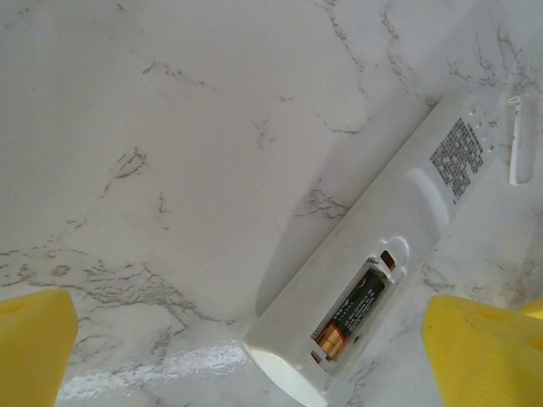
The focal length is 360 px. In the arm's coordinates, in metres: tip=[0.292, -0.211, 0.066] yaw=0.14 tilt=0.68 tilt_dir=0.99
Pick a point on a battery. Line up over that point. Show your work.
Battery: pixel (332, 340)
Spot straight below the gripper: (183, 270)
Offset right in the picture: about 0.059 m
Offset up in the picture: about -0.032 m
Picture right, in the arm's axes = (cos(yaw), sin(yaw)) = (cos(0.14), sin(0.14)) = (0.990, 0.140)
Picture up, in the arm's axes = (-sin(yaw), cos(yaw)) = (-0.140, 0.990)
Move = offset right * picture right + offset up * picture up = 0.059 * (0.990, 0.140) + (-0.032) * (-0.140, 0.990) = (0.063, -0.023) m
Target = tip + move = (0.292, -0.211) + (0.063, -0.023) = (0.355, -0.234) m
Length of the move = sqrt(0.063^2 + (-0.023)^2) = 0.067 m
Lined up already (within 0.02 m)? 0.067 >= 0.02, so no
